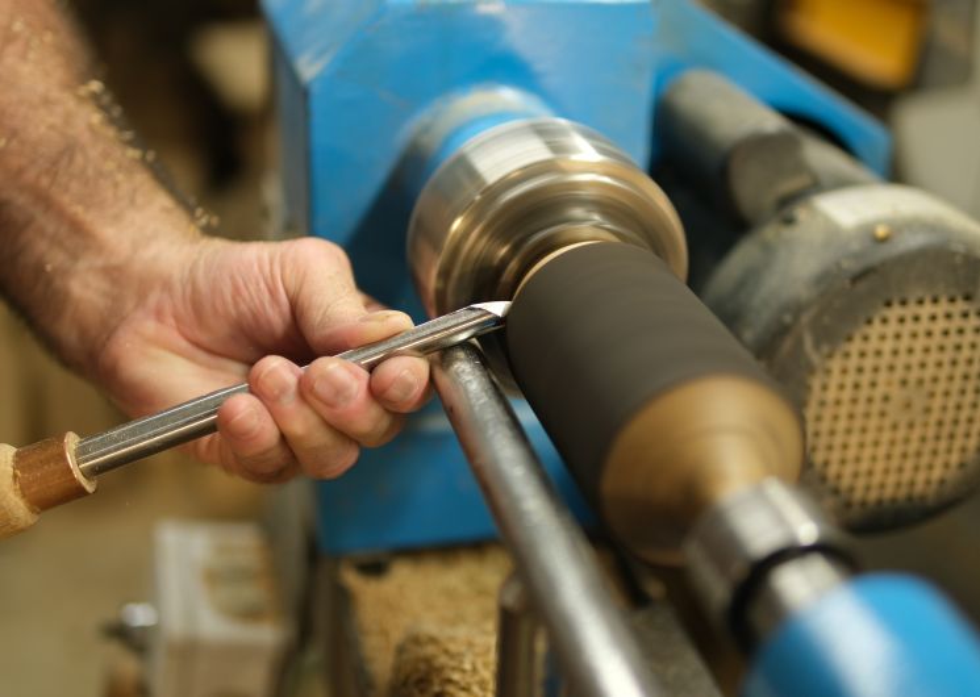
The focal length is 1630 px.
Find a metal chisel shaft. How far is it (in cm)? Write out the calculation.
Pixel: (209, 405)
Edge pixels: (79, 460), (509, 307)
Apparent size = √((509 - 79)² + (460 - 307)²) = 456 px
Actual size ≈ 17.5 cm
Distance = focal length × actual size / apparent size = 1630 × 17.5 / 456 = 62.6 cm
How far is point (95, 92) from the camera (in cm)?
83.3
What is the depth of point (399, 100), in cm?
75.4
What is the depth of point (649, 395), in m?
0.547
